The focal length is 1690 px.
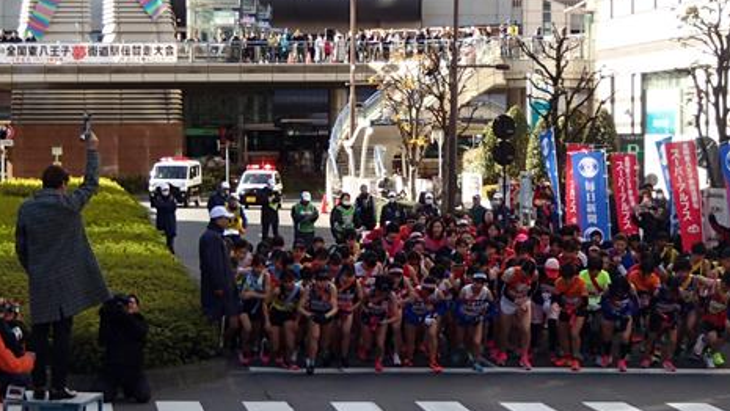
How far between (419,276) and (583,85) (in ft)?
113

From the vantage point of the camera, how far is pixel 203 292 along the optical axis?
20399 millimetres

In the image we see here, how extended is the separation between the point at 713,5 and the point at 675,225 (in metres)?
21.7

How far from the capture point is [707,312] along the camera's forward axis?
69.1 feet

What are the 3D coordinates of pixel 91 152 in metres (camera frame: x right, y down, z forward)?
(-2.08, -0.40, 12.91)

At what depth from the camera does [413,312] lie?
2057cm

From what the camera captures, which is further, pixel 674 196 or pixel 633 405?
pixel 674 196

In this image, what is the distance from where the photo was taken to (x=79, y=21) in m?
76.8

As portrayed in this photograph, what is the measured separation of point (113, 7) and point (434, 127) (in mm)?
26049

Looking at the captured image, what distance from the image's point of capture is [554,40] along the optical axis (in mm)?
53295

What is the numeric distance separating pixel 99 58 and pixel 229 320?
5238cm

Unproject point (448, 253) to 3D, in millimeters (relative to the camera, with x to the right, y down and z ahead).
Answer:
(1128, 649, 22836)

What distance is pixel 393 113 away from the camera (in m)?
57.0

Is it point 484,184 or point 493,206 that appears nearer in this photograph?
point 493,206

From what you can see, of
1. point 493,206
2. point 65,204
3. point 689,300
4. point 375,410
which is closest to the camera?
point 65,204

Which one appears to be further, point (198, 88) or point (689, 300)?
point (198, 88)

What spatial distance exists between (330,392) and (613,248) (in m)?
5.72

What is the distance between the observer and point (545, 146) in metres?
32.7

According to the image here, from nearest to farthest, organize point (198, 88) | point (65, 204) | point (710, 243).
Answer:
point (65, 204) < point (710, 243) < point (198, 88)

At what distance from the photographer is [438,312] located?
20.6 m

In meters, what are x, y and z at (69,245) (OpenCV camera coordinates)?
(-2.35, 0.32, 13.50)

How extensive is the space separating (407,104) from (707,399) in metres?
37.9

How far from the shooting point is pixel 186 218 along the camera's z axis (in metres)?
52.5
